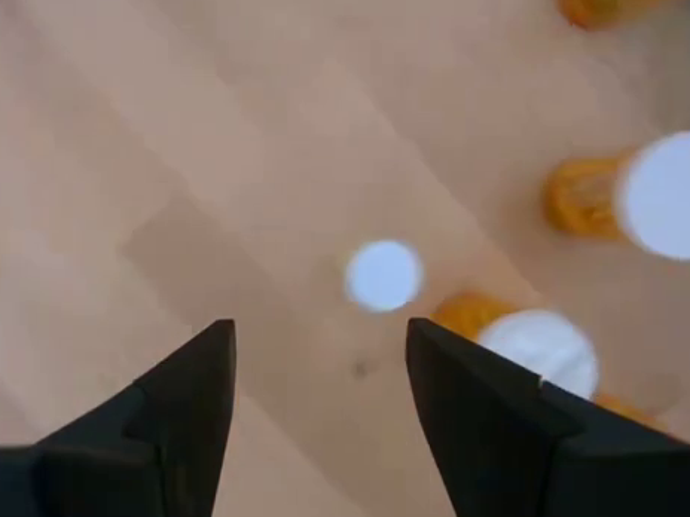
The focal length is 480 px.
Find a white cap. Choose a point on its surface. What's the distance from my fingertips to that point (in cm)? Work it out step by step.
Where the fingertips would meet: at (335, 342), depth ≈ 10.9 cm
White cap: at (689, 186), depth ≈ 16.7 cm
Ahead = object depth - fingertip depth = 16.7 - 10.9 = 5.8 cm
Right of the fingertips ≈ 13.1 cm
Down from the fingertips ≈ -4.5 cm
Distance = sqrt(ahead^2 + right^2 + down^2) = sqrt(5.8^2 + 13.1^2 + (-4.5)^2) = 15.0 cm
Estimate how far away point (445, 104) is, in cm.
23.0
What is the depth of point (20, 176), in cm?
24.1
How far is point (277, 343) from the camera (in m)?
0.245
